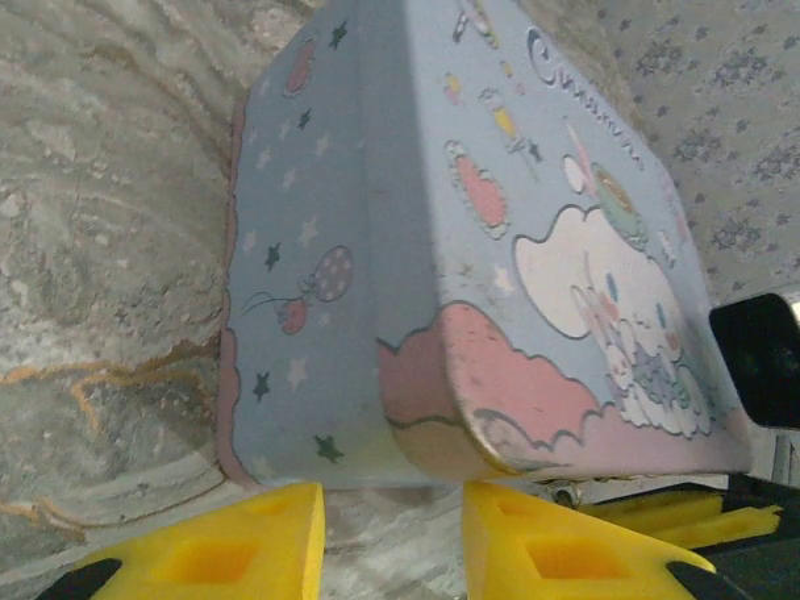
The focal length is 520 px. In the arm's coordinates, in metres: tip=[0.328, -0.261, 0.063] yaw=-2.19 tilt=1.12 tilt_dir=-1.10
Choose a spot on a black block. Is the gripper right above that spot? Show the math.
Black block: pixel (755, 358)
Going straight down, the gripper lands at: (392, 510)
Gap right in the image ≈ 0.117 m
Gap up in the image ≈ 0.050 m
Image right, in the arm's axes = (cos(yaw), sin(yaw)) = (cos(-2.19), sin(-2.19)) = (-0.580, -0.814)
Image up, in the arm's axes = (-sin(yaw), cos(yaw)) = (0.814, -0.580)
Move = gap right × image right + gap up × image up = 0.117 × (-0.580, -0.814) + 0.050 × (0.814, -0.580) = (-0.027, -0.124) m
Goal = tip + move = (0.328, -0.261) + (-0.027, -0.124) = (0.301, -0.385) m
Distance to move = √((-0.027)² + (-0.124)²) = 0.127 m
Lined up (within 0.02 m)? 0.127 ≥ 0.02, so no
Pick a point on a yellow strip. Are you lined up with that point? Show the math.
Yellow strip: pixel (669, 511)
Going straight down, the gripper lands at: (392, 510)
Gap right in the image ≈ 0.102 m
Gap up in the image ≈ 0.007 m
Image right, in the arm's axes = (cos(yaw), sin(yaw)) = (cos(-2.19), sin(-2.19)) = (-0.580, -0.814)
Image up, in the arm's axes = (-sin(yaw), cos(yaw)) = (0.814, -0.580)
Move = gap right × image right + gap up × image up = 0.102 × (-0.580, -0.814) + 0.007 × (0.814, -0.580) = (-0.053, -0.087) m
Goal = tip + move = (0.328, -0.261) + (-0.053, -0.087) = (0.275, -0.348) m
Distance to move = √((-0.053)² + (-0.087)²) = 0.102 m
Lined up (within 0.02 m)? 0.102 ≥ 0.02, so no
